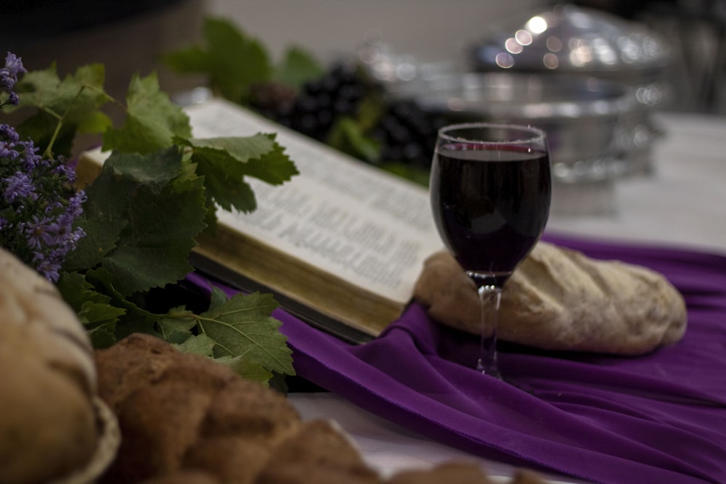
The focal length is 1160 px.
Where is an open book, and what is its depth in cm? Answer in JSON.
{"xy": [317, 232], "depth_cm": 78.9}
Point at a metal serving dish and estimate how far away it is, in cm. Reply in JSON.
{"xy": [547, 109], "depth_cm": 110.2}
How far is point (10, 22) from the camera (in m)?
1.205
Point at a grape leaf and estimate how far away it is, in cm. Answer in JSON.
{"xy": [142, 220], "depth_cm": 63.3}
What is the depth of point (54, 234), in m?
0.558
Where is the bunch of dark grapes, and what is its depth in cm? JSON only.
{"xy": [345, 100], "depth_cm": 118.6}
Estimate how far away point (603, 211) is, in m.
1.151
